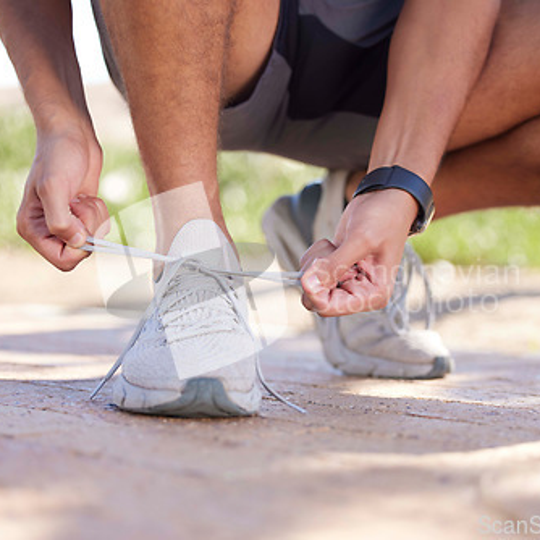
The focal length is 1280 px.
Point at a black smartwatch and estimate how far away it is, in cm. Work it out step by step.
Position in the image: (405, 185)
Endpoints: (372, 172), (434, 212)
Apparent size = √((434 - 372)² + (212 - 172)²) = 74 px
True size ≈ 5.3 cm
Distance = focal length · true size / apparent size = 1280 · 5.3 / 74 = 91.7 cm
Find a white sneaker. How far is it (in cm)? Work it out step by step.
Position in the image: (356, 330)
Endpoints: (286, 196), (414, 377)
Apparent size = √((414 - 286)² + (377 - 196)²) = 222 px
True size ≈ 19.7 cm
Distance = focal length · true size / apparent size = 1280 · 19.7 / 222 = 113.6 cm
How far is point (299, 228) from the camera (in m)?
1.194
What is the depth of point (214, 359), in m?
0.840
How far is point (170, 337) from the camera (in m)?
0.858
